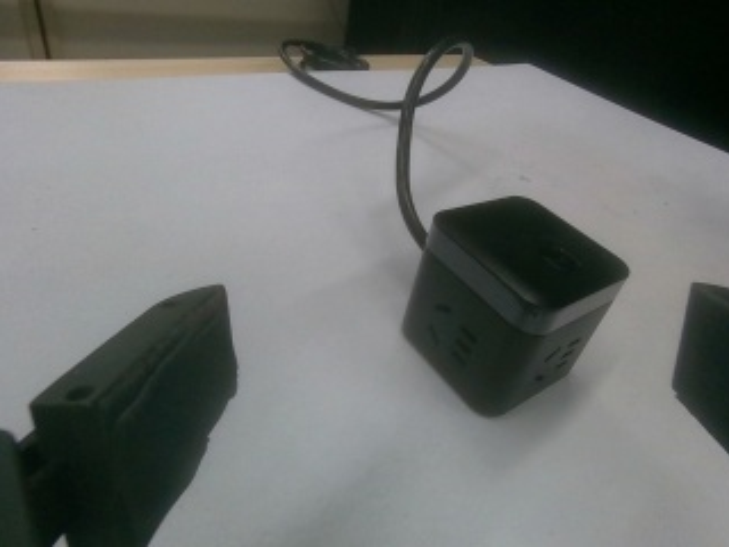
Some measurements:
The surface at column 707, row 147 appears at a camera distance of 520 millimeters.
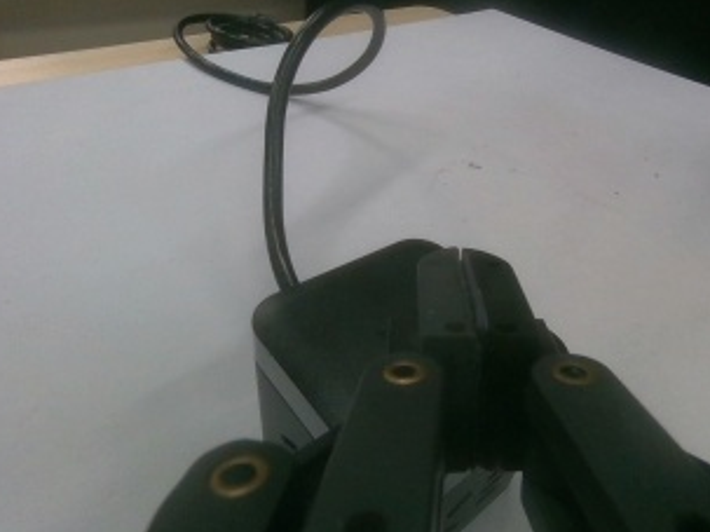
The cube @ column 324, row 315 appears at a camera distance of 120 millimeters.
